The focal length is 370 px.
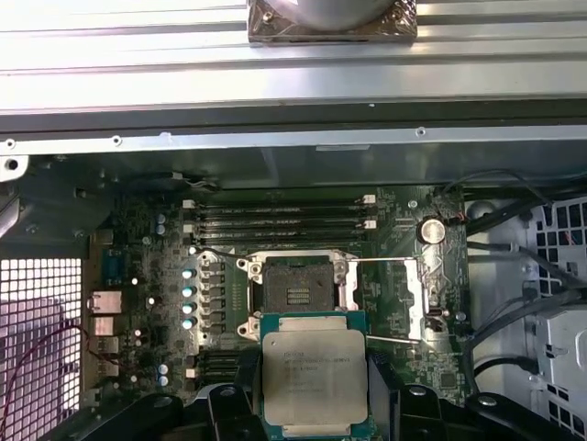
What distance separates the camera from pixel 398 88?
1.119ft

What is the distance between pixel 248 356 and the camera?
0.147 metres

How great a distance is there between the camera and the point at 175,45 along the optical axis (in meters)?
0.349

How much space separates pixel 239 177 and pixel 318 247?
87 millimetres

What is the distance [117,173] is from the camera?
25.1 cm

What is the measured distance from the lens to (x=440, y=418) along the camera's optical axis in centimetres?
9.5

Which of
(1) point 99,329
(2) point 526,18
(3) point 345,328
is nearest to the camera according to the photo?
(3) point 345,328

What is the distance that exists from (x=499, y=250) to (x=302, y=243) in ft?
0.574

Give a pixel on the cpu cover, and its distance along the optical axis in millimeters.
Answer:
[415, 299], 302 millimeters

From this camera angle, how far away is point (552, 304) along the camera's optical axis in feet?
0.759

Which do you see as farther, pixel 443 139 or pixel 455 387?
pixel 455 387

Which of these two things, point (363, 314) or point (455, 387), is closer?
point (363, 314)

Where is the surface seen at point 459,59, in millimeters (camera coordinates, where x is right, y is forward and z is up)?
(159, 341, 156)

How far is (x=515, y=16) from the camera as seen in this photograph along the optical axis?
342mm

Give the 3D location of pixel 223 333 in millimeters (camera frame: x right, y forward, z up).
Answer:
(-57, 304, -91)

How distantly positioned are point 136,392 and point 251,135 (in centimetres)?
24.8

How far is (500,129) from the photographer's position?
162 millimetres

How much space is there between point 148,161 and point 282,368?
0.510ft
